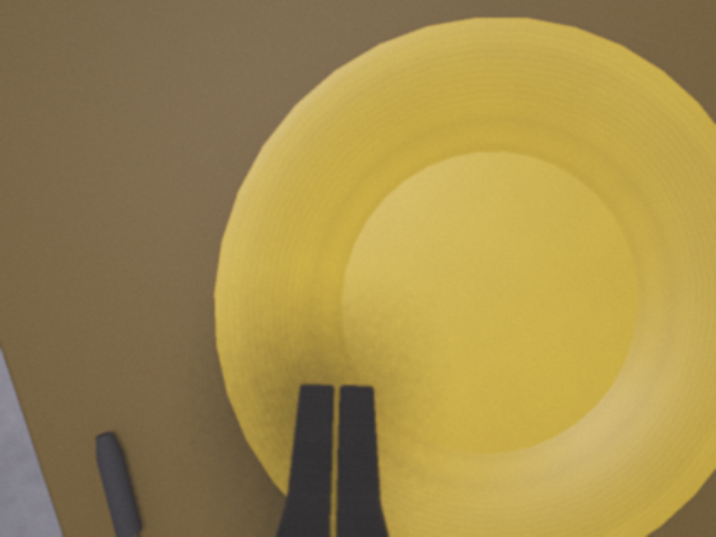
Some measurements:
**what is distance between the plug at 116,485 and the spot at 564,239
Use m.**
The distance is about 0.160 meters.

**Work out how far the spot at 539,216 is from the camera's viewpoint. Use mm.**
About 186 millimeters.

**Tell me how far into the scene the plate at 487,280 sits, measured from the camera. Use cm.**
Looks like 18.6 centimeters.

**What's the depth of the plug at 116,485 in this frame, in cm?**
Looks like 17.6 centimeters.

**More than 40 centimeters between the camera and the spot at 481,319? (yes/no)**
No

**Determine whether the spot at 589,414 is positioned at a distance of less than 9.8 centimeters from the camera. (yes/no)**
No

